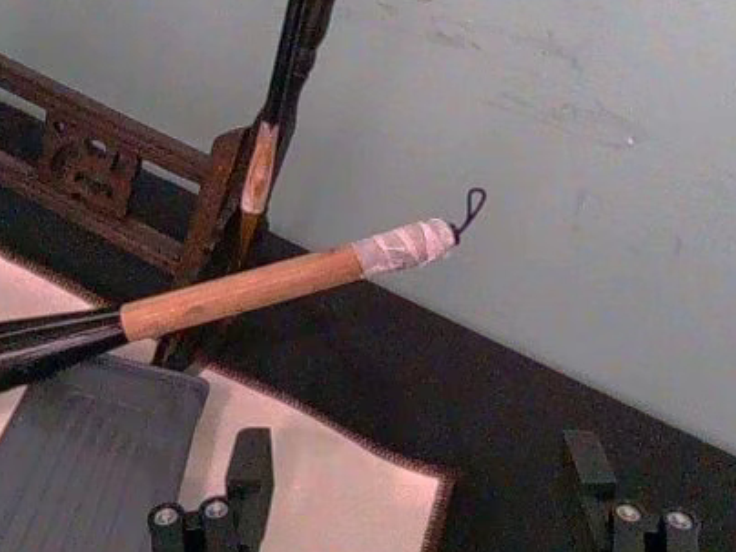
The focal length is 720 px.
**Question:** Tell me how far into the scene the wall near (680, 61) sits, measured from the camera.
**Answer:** 38.2 cm

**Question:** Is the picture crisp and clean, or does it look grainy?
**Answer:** It looks rather grainy and a little soft.

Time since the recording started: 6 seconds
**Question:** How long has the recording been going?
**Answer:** 6 seconds

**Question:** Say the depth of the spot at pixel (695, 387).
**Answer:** 45.8 cm

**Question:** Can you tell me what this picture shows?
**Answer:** A large brush with a wooden handle and a looped cord at its end is held out over a dark surface, near a carved dark wooden stand, a pale mat and a plain greyish wall, with two black gripper fingers at the bottom.

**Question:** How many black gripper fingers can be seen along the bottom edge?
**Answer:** Two

